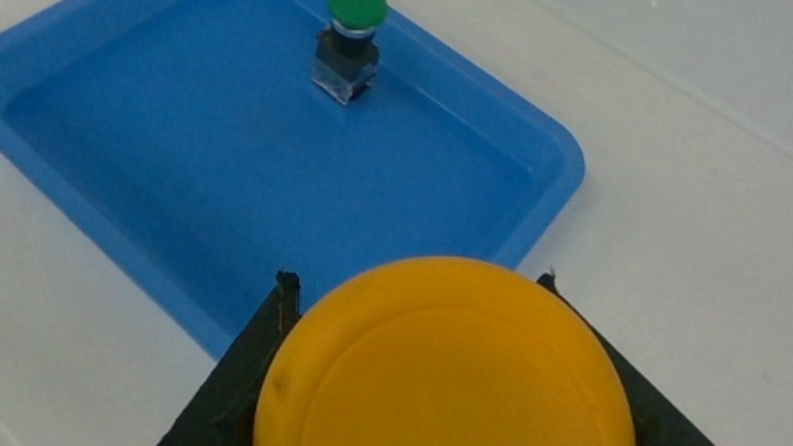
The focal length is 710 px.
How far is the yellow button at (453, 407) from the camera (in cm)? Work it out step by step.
Real span ≈ 3.7 cm
Endpoints: (259, 407), (627, 407)
Apparent span = 627 − 259 = 368 px
Distance from the camera = focal length × real span ÷ apparent span = 710 × 3.7 ÷ 368 = 7.1 cm
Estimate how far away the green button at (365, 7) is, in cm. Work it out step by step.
Real span ≈ 3.6 cm
Endpoints: (328, 7), (386, 7)
Apparent span = 386 − 328 = 58 px
Distance from the camera = focal length × real span ÷ apparent span = 710 × 3.6 ÷ 58 = 44.1 cm
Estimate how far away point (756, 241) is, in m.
0.473
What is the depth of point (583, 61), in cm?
55.6
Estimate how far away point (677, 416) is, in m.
0.072
